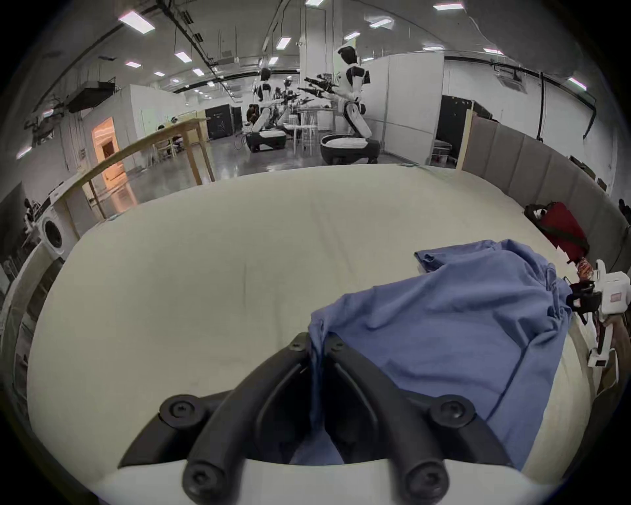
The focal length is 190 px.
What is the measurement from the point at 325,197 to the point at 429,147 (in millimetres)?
2482

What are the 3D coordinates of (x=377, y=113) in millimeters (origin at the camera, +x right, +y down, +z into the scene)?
(1061, -2393, 2498)

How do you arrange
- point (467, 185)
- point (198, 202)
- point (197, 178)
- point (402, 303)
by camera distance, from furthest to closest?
point (197, 178), point (467, 185), point (198, 202), point (402, 303)

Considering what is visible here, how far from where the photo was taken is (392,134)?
2.424m

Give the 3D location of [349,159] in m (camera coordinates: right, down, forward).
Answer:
(0.390, -1.079, 1.962)

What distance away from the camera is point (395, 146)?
8.103ft

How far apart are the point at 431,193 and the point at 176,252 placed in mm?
662

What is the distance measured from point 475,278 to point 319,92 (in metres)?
2.432

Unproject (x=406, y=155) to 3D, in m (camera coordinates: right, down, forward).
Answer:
(1.373, -1.481, 2.356)

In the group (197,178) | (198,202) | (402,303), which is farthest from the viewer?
(197,178)

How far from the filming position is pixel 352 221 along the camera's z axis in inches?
13.53

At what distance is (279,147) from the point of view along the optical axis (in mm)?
2937

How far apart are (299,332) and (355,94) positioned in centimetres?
221.6

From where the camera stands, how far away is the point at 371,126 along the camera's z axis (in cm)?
278.8

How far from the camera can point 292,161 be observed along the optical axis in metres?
2.347

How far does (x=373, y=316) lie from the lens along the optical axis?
0.175 m

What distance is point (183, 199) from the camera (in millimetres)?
473

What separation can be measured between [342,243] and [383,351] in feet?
0.586

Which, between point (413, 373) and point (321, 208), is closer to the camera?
point (413, 373)

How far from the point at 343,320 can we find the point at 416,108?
2.969 metres

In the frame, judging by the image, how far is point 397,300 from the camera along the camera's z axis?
0.600 ft

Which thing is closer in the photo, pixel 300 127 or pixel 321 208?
pixel 321 208

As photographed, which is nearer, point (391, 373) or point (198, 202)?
point (391, 373)
